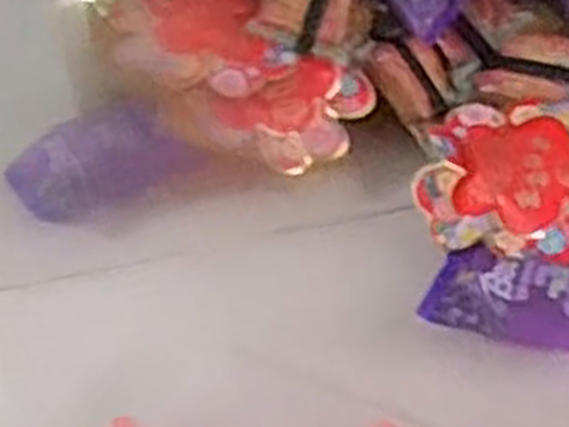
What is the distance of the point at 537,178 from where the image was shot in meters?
0.496

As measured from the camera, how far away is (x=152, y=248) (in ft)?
1.694

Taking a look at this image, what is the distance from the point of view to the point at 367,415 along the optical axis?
43.1 centimetres

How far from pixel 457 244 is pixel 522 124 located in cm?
7.3

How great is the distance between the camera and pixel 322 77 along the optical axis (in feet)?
1.772

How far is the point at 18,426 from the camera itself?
17.85 inches

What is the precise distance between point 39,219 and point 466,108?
21.0cm

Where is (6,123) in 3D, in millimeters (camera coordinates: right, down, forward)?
(-145, -47, 590)

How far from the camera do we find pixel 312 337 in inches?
18.36

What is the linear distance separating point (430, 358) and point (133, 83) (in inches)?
7.74

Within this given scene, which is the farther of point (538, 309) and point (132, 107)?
point (132, 107)

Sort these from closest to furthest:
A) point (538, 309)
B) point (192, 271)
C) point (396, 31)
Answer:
1. point (538, 309)
2. point (192, 271)
3. point (396, 31)

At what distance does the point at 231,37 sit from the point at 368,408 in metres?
0.193

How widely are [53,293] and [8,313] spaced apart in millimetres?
21

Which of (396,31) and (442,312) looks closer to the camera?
(442,312)

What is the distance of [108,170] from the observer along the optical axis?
1.765 ft

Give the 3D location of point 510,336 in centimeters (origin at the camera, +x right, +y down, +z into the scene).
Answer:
(9.2, 5.0, 45.4)

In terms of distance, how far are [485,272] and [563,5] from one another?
0.549ft

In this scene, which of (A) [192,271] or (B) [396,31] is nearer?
(A) [192,271]

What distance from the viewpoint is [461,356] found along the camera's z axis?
45.0cm

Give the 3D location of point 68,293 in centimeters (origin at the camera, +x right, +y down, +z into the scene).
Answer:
(-9.6, 3.5, 50.4)

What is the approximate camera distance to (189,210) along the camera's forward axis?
1.737 ft

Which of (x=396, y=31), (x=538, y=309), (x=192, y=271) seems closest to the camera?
(x=538, y=309)
